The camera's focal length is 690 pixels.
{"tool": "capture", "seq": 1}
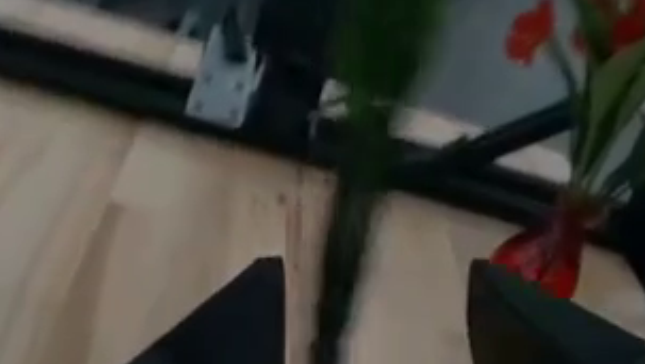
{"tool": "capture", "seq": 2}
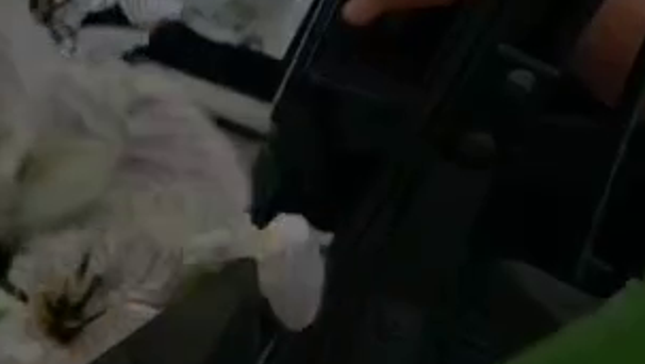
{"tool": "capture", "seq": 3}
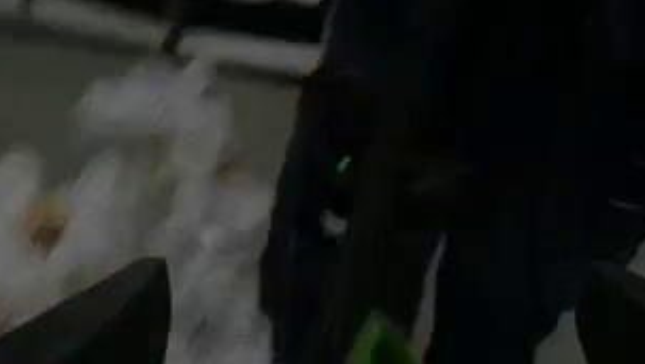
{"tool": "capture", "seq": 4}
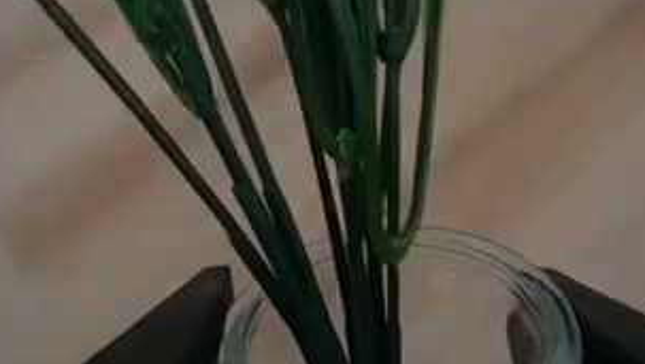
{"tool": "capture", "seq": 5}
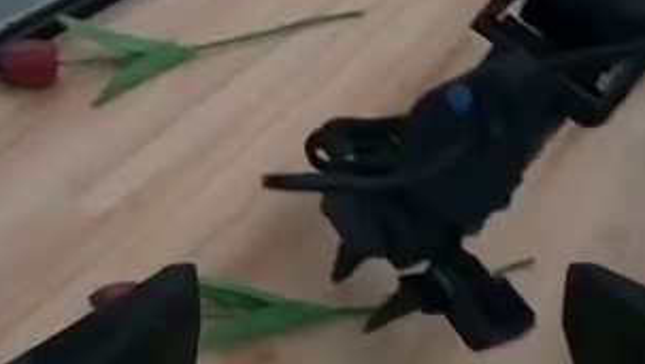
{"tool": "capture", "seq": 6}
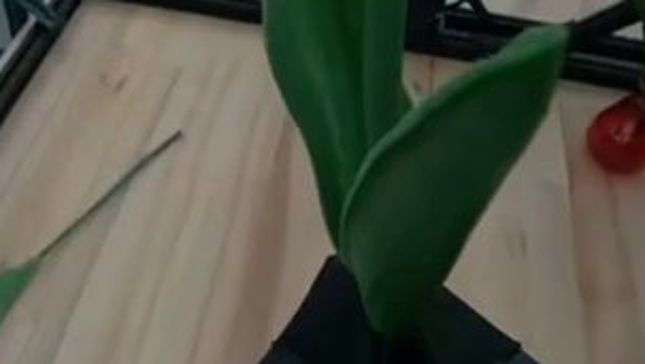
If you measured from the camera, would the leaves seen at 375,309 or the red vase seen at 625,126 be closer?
Comparing the leaves seen at 375,309 with the red vase seen at 625,126, the nearer to the camera is the leaves.
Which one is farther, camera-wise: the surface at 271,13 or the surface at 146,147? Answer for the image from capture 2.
Given the surface at 271,13 and the surface at 146,147, the farther one from the lens is the surface at 271,13.
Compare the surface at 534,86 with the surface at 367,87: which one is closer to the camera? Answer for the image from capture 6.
When the surface at 534,86 and the surface at 367,87 are compared by distance to the camera, the closer is the surface at 534,86.
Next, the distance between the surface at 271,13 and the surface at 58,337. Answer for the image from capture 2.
A straight line from the surface at 271,13 to the surface at 58,337 would be 2083 mm long.
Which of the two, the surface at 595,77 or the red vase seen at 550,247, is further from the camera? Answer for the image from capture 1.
Of the two, the surface at 595,77 and the red vase seen at 550,247, the farther is the red vase seen at 550,247.
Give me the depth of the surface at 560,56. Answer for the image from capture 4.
Along the camera's viewing axis, the surface at 560,56 is 313 mm out.
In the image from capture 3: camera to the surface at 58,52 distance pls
The distance from the camera to the surface at 58,52 is 2254 mm.
